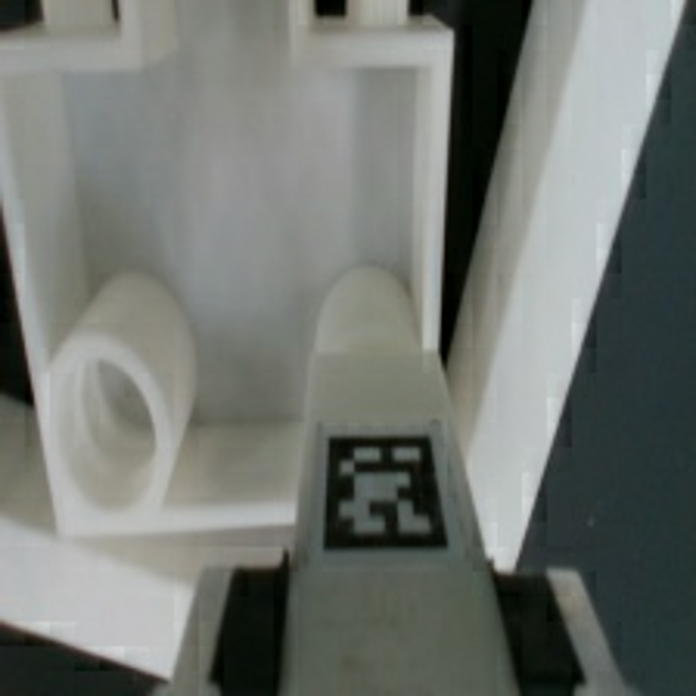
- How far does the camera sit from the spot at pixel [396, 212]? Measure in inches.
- 5 in.
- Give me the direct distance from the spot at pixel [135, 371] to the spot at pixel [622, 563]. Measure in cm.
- 16 cm.
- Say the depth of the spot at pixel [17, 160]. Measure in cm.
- 11 cm.
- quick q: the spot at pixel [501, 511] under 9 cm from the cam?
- No.
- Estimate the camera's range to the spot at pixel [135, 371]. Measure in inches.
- 5 in.
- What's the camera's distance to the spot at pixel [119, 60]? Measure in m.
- 0.11 m.
